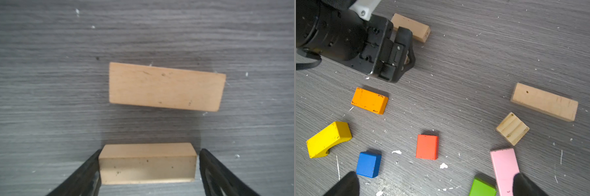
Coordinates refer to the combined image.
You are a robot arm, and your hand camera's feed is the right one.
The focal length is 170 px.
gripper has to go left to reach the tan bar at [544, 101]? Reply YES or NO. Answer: NO.
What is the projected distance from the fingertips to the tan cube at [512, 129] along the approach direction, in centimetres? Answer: 10.8 centimetres.
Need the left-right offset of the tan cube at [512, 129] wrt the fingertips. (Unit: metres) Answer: Right 0.102 metres.
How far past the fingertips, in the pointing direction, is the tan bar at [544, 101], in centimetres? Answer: 12.3 centimetres.
